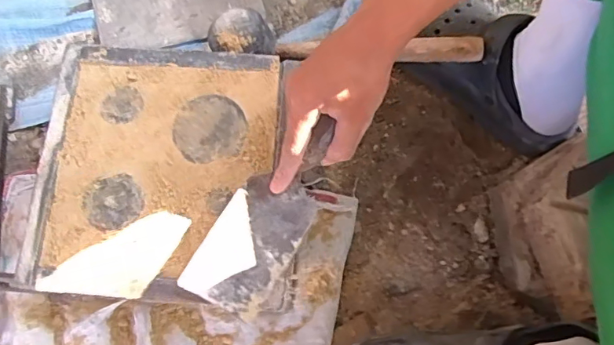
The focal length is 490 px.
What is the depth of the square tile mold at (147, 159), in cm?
45.6
